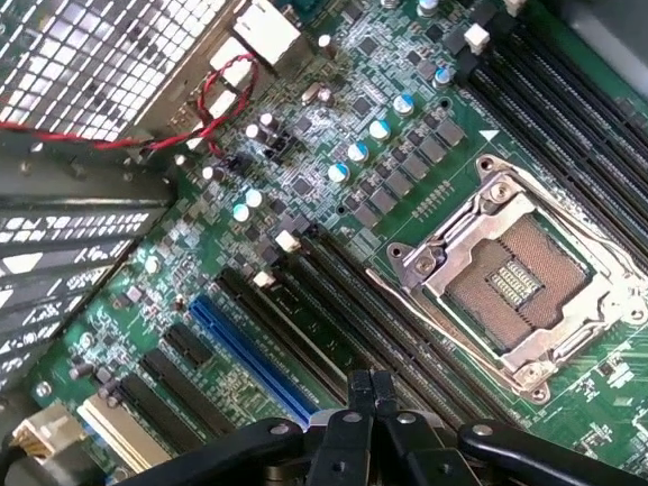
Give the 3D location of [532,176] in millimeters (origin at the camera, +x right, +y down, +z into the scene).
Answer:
(93, -29, 194)

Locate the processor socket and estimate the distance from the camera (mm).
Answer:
[517, 282], 197 mm

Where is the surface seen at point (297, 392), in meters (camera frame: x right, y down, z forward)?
(-0.013, 0.074, 0.218)

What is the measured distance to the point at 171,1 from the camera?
0.151m

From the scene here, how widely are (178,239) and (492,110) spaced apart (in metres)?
0.161

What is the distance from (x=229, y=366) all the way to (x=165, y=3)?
163 millimetres

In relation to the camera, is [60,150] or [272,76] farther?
[272,76]

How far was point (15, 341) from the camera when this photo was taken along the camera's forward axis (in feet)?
0.686

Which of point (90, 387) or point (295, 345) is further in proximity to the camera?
point (90, 387)

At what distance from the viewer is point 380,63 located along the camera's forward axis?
7.94 inches

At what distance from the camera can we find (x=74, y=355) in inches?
9.55

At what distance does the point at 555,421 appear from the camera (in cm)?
19.9

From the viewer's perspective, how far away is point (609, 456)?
0.642 feet

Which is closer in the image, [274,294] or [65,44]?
[65,44]

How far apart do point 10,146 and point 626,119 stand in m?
0.229

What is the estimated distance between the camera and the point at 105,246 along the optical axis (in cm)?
20.7

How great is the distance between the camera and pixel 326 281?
8.33 inches

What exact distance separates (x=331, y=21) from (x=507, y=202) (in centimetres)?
11.4
